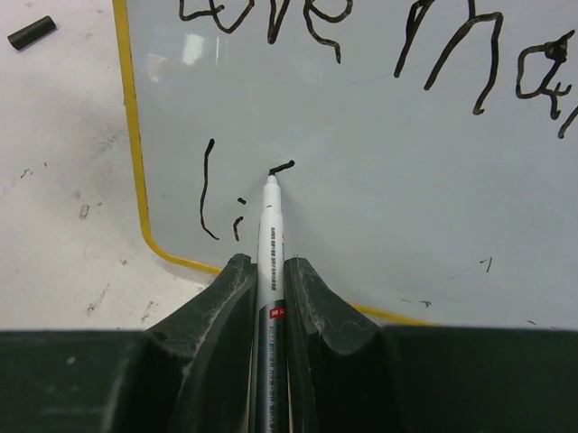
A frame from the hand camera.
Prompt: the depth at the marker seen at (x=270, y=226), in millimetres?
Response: 152 mm

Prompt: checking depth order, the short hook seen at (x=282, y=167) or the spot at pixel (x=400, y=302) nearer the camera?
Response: the short hook seen at (x=282, y=167)

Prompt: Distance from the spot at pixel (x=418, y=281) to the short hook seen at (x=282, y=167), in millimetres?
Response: 95 mm

